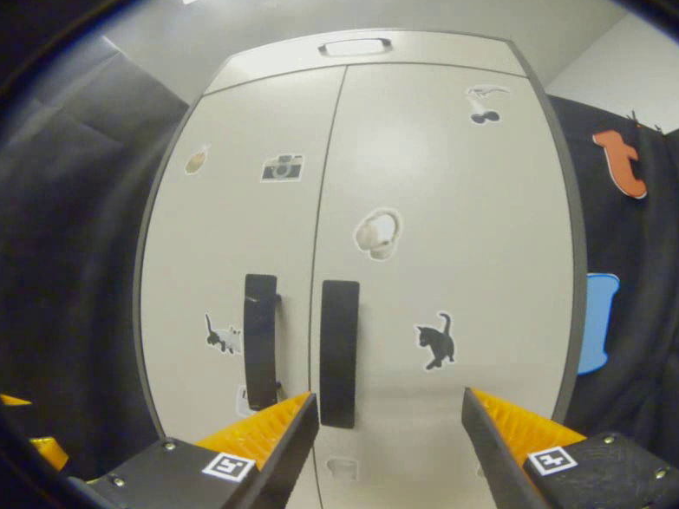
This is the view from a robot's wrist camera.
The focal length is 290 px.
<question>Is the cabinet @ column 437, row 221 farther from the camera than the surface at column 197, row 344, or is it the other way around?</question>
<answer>The surface at column 197, row 344</answer>
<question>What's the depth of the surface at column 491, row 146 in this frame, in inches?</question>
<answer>9.5 inches</answer>
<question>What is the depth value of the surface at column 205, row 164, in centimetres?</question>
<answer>33.0 centimetres</answer>
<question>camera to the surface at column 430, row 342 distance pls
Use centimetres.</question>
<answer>22.7 centimetres</answer>
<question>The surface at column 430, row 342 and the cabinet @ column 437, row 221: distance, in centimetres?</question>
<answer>12.7 centimetres</answer>
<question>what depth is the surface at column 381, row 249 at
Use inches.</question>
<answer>9.9 inches</answer>
